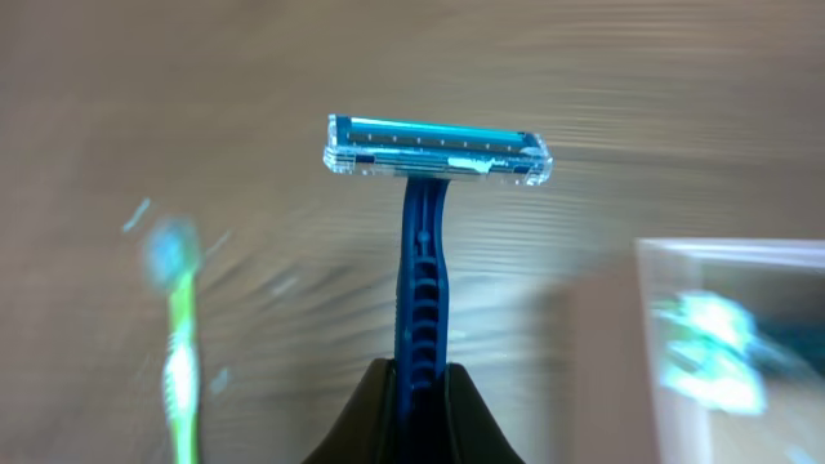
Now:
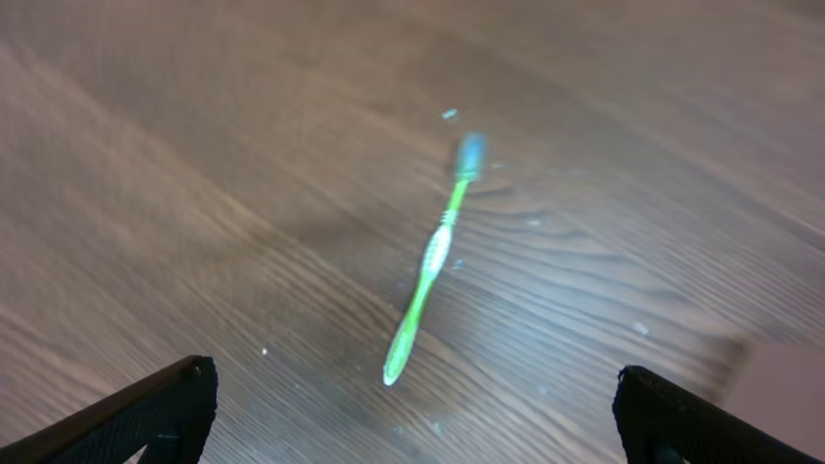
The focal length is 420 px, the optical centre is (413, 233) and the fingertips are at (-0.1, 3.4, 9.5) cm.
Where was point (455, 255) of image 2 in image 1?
[210, 376]
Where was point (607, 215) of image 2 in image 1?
[363, 233]
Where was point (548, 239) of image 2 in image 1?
[315, 292]
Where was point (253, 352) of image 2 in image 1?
out of view
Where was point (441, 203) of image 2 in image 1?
[162, 328]
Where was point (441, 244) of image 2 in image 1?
[180, 377]
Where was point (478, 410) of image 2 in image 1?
out of view
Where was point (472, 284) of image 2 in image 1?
[252, 396]
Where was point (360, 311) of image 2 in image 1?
out of view
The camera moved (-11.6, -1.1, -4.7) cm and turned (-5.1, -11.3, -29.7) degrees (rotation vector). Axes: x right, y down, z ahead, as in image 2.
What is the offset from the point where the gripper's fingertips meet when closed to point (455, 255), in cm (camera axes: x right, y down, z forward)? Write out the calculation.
In image 1: (210, 376)
Lens distortion: small
With the camera's turn undone = (210, 376) rotated by (5.1, 11.3, 29.7) degrees = (274, 240)
Shift in x = 274 - 455 = -181 px
Pixels from centre = 274 - 413 = -139 px
Depth = (focal length × move right - pixels from centre × move ahead) / shift = (420 × (-11.6) - (-139) × (-4.7)) / (-181) = (-4872 - 653.3) / (-181) = -5525.3 / (-181) = 30.5 cm
Right of the camera = (x - centre x) × depth / focal length = (455 - 413) × 30.5 / 420 = 3.0 cm
Down from the camera = (y - centre y) × depth / focal length = (255 - 233) × 30.5 / 420 = 1.6 cm
Offset = (right, down, depth) - fingertips = (3.0, 1.6, 30.5) - (-0.1, 3.4, 9.5) = (3.1, -1.8, 21.0) cm
Between the fingers? no
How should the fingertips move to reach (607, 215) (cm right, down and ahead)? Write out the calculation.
In image 1: (363, 233)
Lens distortion: small
With the camera's turn undone = (363, 233) rotated by (5.1, 11.3, 29.7) degrees = (459, 193)
Shift in x = 459 - 607 = -148 px
Pixels from centre = 459 - 413 = 46 px
Depth = (focal length × move right - pixels from centre × move ahead) / shift = (420 × (-11.6) - 46 × (-4.7)) / (-148) = (-4872 - (-216.2)) / (-148) = -4655.8 / (-148) = 31.5 cm
Right of the camera = (x - centre x) × depth / focal length = (607 - 413) × 31.5 / 420 = 14.6 cm
Down from the camera = (y - centre y) × depth / focal length = (215 - 233) × 31.5 / 420 = -1.4 cm
Offset = (right, down, depth) - fingertips = (14.6, -1.4, 31.5) - (-0.1, 3.4, 9.5) = (14.7, -4.8, 22.0) cm
Between the fingers? no
